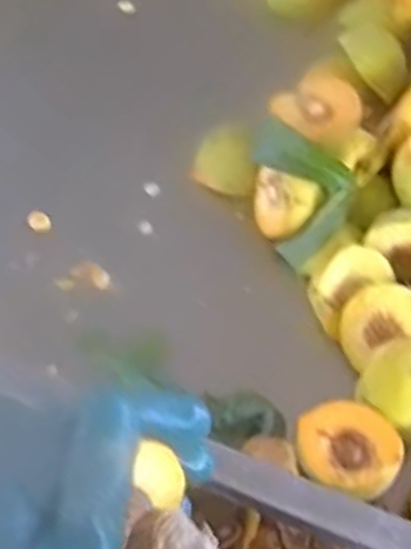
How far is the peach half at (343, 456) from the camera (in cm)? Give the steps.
Edges: (295, 450), (404, 450)
Actual size ≈ 6.4 cm
Apparent size = 404 - 295 = 109 px
Focal length ≈ 810 px
Depth = focal length · actual size / apparent size = 810 · 6.4 / 109 = 47.6 cm
